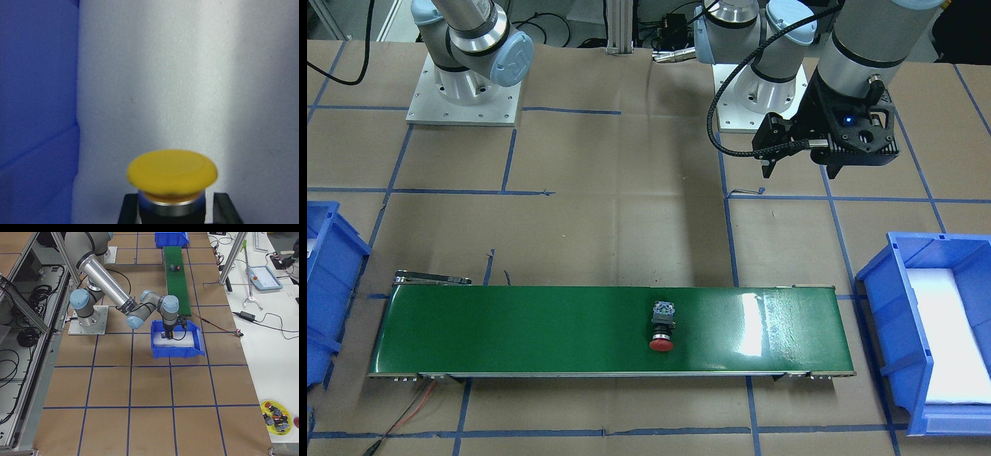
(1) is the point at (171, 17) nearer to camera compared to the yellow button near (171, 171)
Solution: no
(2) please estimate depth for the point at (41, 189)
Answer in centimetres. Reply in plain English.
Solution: Roughly 14.6 centimetres.
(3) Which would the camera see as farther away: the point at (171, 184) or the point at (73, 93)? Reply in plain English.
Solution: The point at (73, 93) is the more distant one.
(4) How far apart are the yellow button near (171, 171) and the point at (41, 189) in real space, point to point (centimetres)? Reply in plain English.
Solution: approx 6.2 centimetres
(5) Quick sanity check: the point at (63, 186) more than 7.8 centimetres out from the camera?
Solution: yes
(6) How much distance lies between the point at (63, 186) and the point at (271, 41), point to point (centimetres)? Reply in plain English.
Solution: I'd say 14.9 centimetres.
